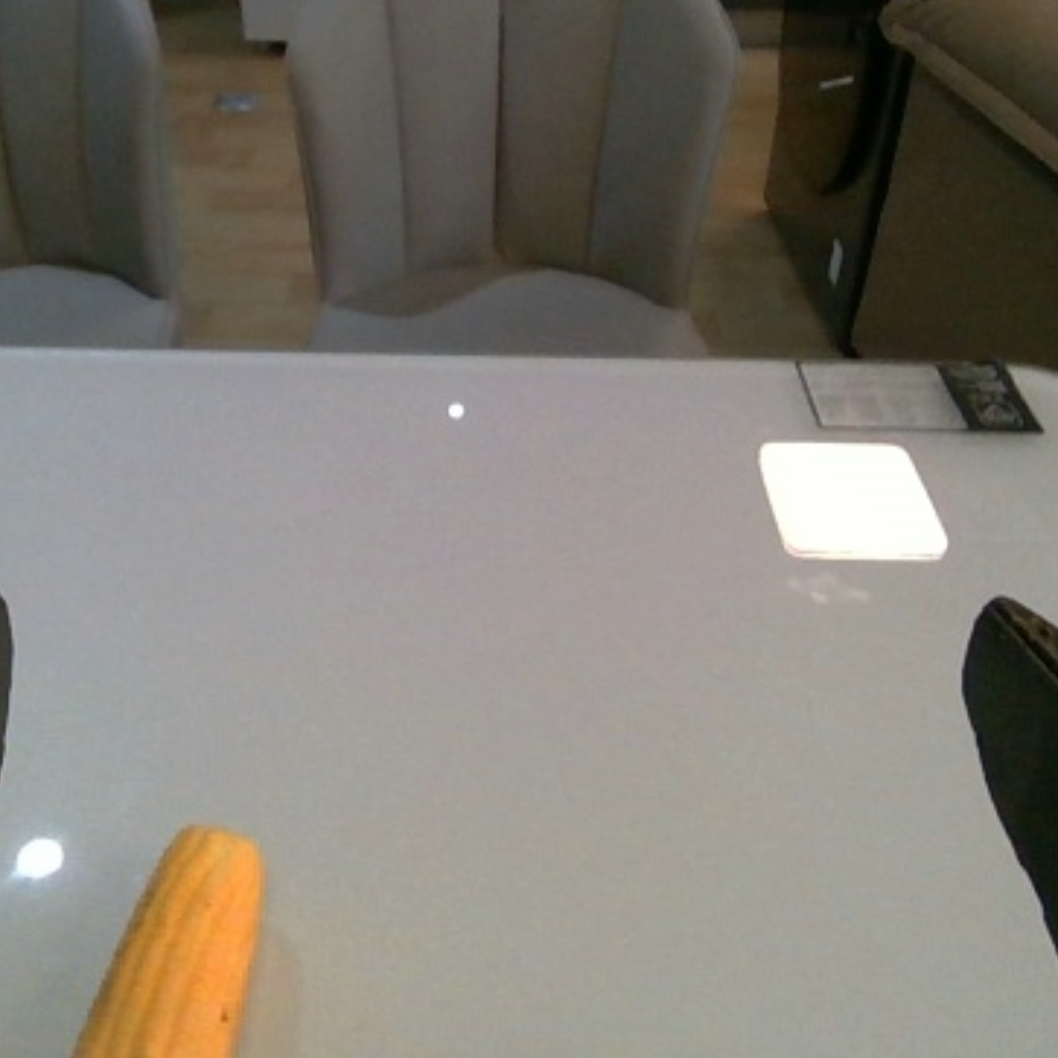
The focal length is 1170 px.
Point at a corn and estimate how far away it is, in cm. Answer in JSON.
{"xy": [179, 945], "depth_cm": 38.0}
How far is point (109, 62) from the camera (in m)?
1.21
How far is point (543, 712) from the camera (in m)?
0.54
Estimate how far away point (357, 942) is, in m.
0.43
